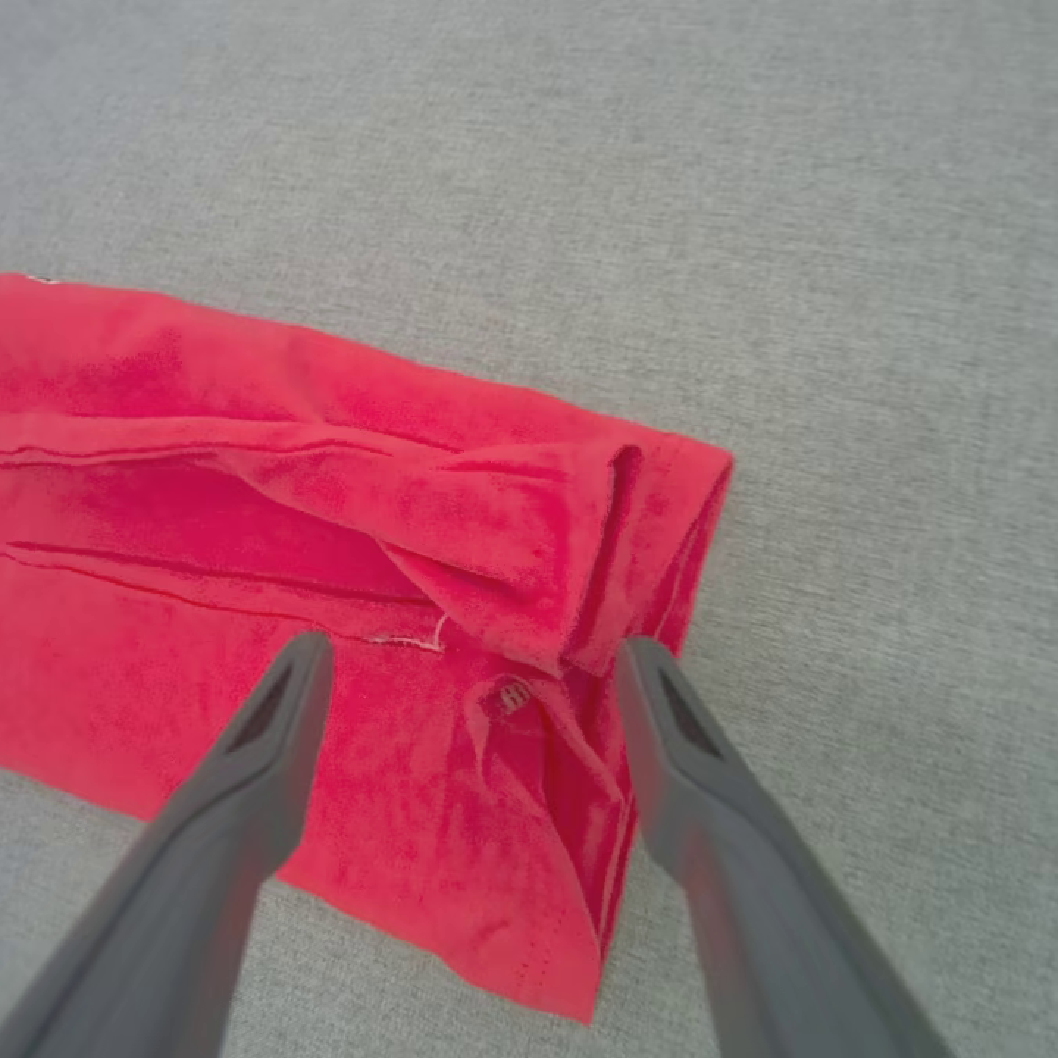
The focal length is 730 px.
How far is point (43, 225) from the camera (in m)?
0.29
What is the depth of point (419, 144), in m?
0.25
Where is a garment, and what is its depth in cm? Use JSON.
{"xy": [3, 494], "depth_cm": 24.6}
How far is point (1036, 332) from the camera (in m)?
0.19
